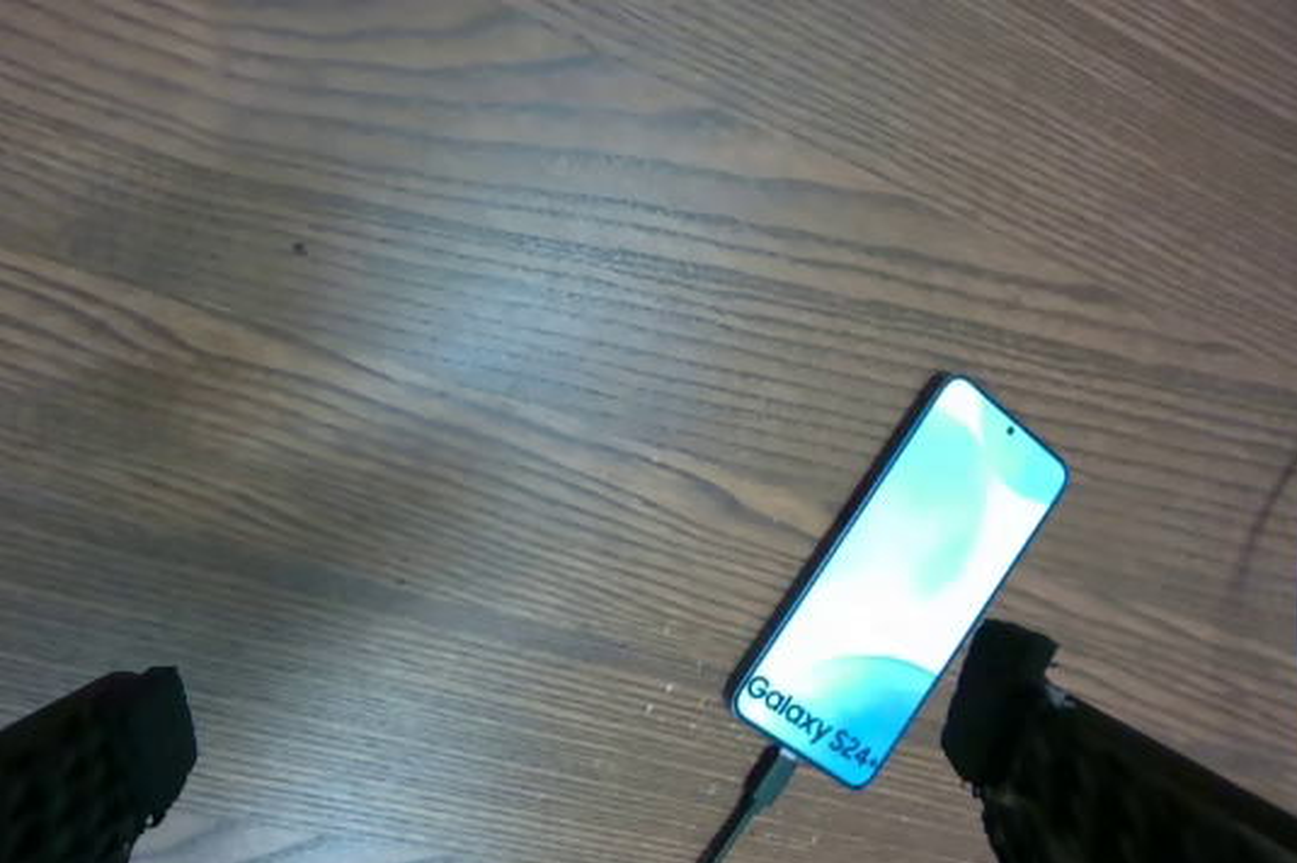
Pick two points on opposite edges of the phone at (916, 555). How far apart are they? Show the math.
Physical size ≈ 15.5 cm
Opposite edges: (789, 747), (1011, 415)
Size in the image = √((1011 - 789)² + (747 - 415)²) = 399 px
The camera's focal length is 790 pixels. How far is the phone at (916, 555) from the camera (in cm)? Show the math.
Distance = focal length × physical size / size in the image = 790 × 15.5 / 399 = 30.7 cm
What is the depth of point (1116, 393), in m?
0.328
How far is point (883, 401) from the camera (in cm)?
30.1
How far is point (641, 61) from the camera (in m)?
0.264
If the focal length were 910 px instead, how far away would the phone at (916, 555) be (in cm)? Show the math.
Distance = focal length × physical size / size in the image = 910 × 15.5 / 399 = 35.4 cm
